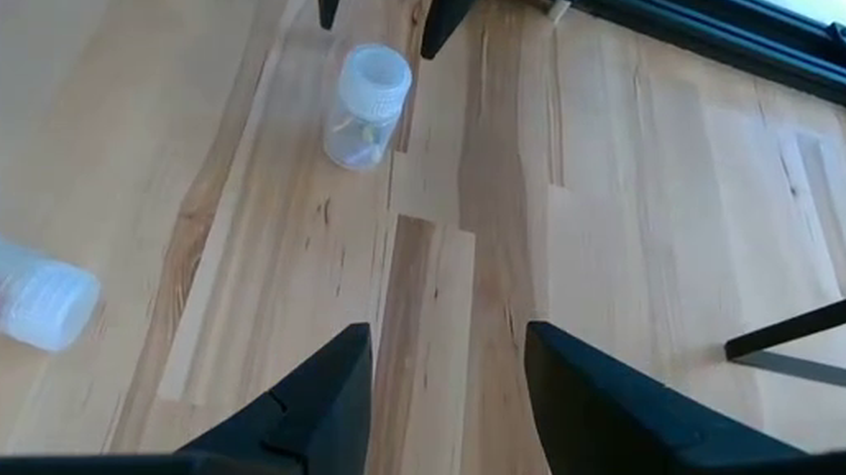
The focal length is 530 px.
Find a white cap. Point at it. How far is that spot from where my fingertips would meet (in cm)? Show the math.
Where the fingertips would meet: at (459, 344), depth ≈ 10.9 cm
White cap: at (375, 71), depth ≈ 24.4 cm
Ahead = object depth - fingertip depth = 24.4 - 10.9 = 13.5 cm
Right of the fingertips ≈ -2.5 cm
Down from the fingertips ≈ -10.2 cm
Total distance = √(ahead² + right² + down²) = √(13.5² + (-2.5)² + (-10.2)²) = 17.1 cm
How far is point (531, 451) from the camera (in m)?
0.249
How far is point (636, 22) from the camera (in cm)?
42.1
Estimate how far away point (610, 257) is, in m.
0.316
